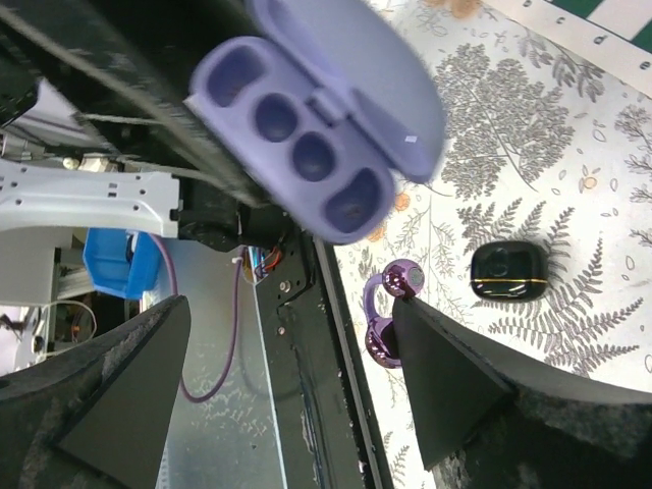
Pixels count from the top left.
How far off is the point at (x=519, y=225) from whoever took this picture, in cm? Approximately 33.9 cm.
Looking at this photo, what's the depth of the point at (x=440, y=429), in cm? Approximately 10.5 cm.
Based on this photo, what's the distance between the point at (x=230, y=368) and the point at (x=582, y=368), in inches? Approximately 17.7 in.
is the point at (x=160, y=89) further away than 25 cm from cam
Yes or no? No.
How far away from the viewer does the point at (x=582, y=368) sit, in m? Approximately 0.293 m.
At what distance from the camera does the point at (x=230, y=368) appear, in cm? Approximately 61.4 cm.
